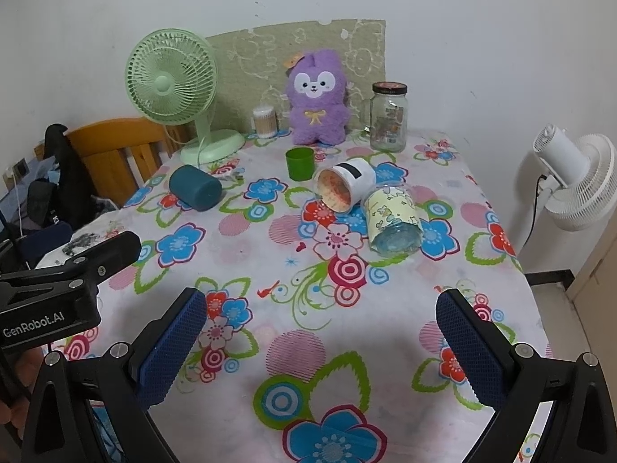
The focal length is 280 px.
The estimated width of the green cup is 0.048 metres.
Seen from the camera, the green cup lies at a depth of 0.514 metres.
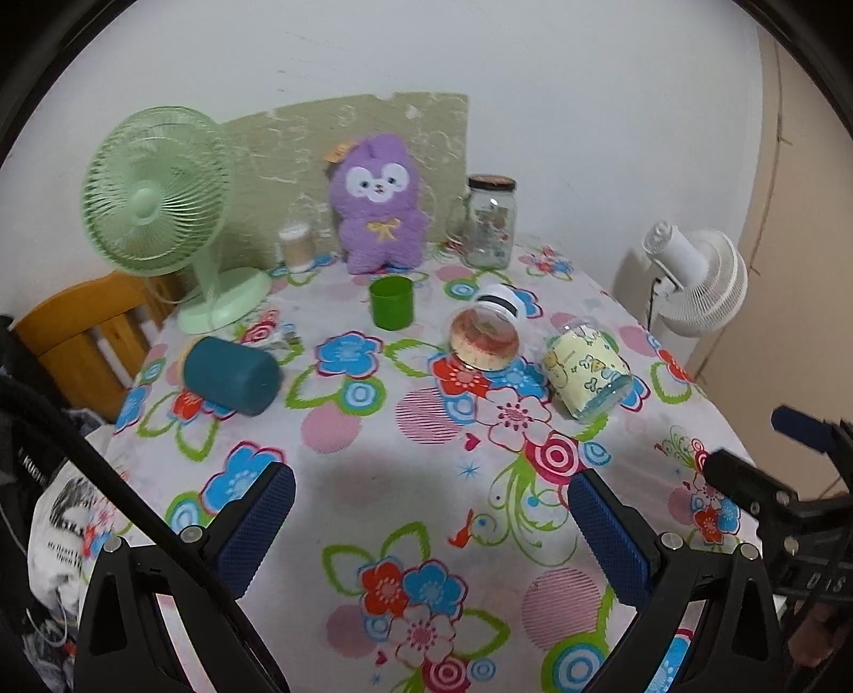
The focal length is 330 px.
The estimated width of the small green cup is 0.048 metres.
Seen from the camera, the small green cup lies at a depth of 0.383 metres.
